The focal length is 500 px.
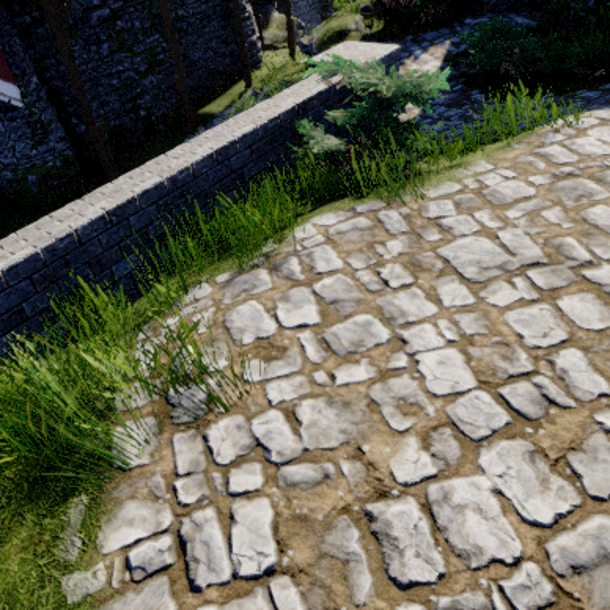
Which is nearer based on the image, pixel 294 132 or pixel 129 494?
pixel 129 494

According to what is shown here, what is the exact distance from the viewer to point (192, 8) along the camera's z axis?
19.3m

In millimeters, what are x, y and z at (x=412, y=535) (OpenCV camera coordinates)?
(464, 1009, 2186)

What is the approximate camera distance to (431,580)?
2039mm

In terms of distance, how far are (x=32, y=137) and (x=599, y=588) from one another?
16.2 m

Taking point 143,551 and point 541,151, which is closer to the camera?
point 143,551

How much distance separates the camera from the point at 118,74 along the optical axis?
55.1 feet

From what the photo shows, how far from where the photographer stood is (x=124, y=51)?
16886mm

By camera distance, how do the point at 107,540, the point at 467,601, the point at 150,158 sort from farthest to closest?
the point at 150,158 → the point at 107,540 → the point at 467,601

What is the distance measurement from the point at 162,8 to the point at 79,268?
13.8 meters

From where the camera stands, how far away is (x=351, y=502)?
2.32m

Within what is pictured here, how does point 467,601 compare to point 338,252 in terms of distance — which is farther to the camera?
point 338,252

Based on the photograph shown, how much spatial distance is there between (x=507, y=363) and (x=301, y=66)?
48.2 feet

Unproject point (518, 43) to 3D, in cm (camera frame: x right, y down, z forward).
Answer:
(407, -503, 1018)

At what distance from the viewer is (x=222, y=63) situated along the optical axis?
20930 mm

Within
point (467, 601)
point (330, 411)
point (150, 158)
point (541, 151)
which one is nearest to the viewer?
point (467, 601)

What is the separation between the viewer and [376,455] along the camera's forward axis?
250 cm

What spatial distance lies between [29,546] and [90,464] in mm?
464

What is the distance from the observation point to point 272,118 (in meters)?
6.29

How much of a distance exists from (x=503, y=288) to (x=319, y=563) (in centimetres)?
215

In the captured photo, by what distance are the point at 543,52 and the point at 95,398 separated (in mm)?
10299

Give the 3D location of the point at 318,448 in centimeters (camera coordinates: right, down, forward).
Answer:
(6, 74, 255)

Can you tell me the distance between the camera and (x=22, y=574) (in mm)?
2174
